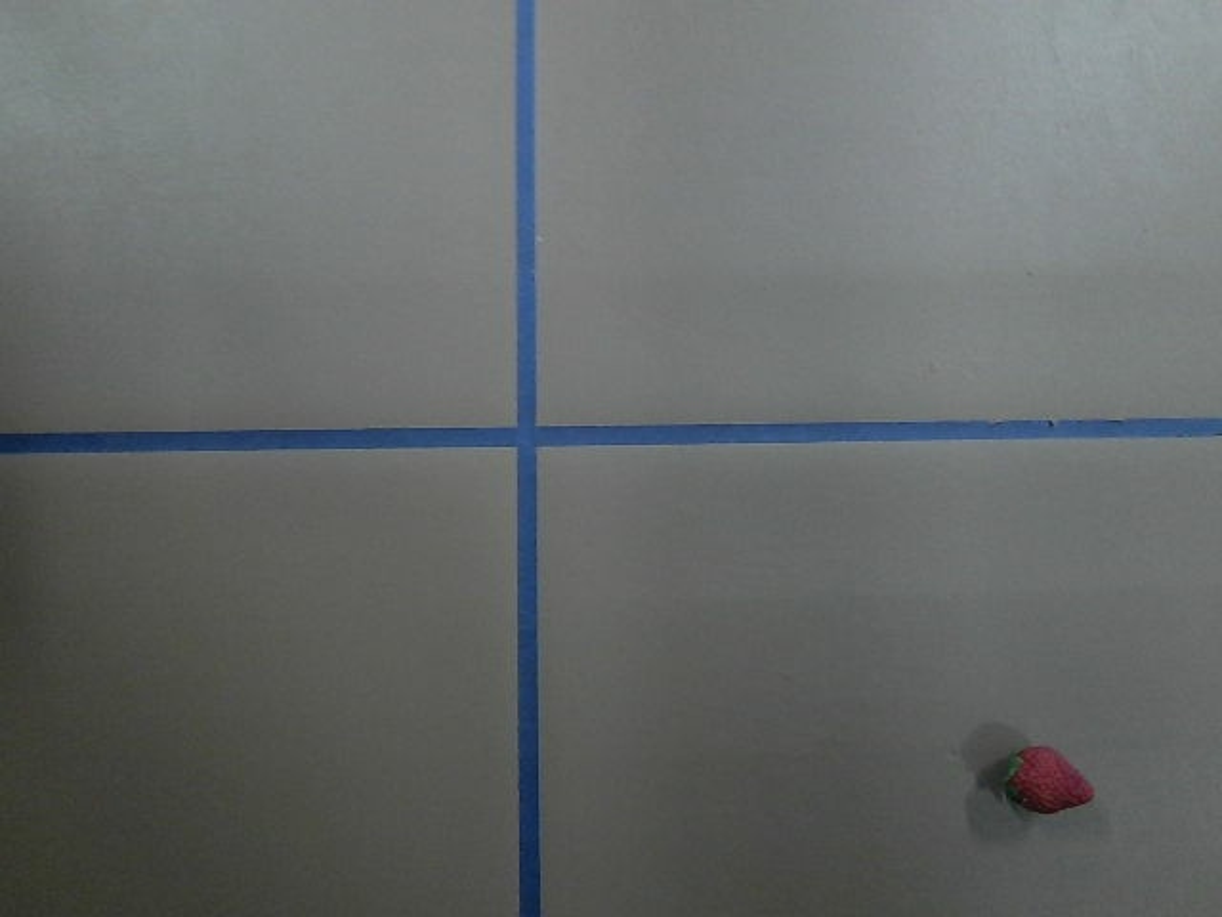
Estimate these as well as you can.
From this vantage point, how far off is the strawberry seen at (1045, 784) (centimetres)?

40.4 cm

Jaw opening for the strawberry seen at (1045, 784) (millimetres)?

35 mm

